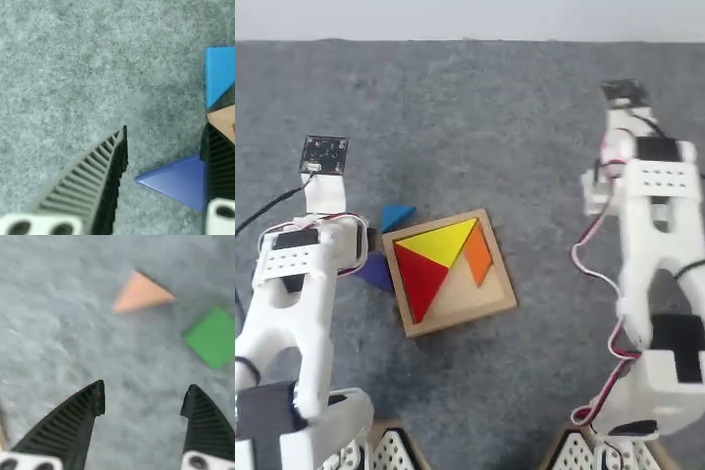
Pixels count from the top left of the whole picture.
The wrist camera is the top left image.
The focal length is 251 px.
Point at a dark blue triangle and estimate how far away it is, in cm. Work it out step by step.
Position in the image: (179, 182)
Endpoints: (167, 195), (186, 157)
Size in pixels = sqrt((186 - 167)^2 + (195 - 157)^2) = 42 px
Real size: about 2.4 cm
Depth = focal length * real size / size in pixels = 251 * 2.4 / 42 = 14.3 cm
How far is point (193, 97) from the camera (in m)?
0.157
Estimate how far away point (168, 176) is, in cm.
14.5
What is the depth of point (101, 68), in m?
0.162
